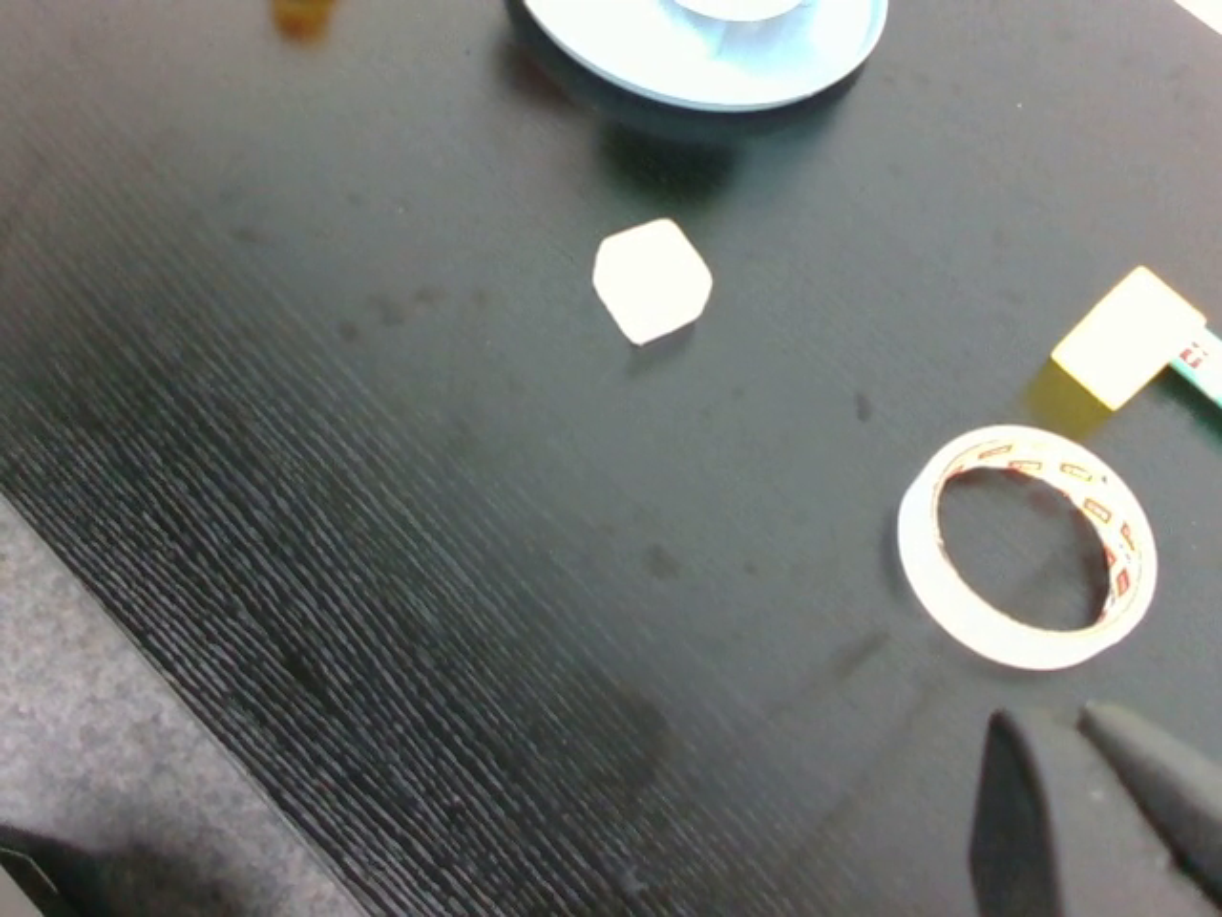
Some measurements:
**Question:** will need to grip the tape roll, how wide is it
I need it in inches.
**Answer:** roughly 4 inches

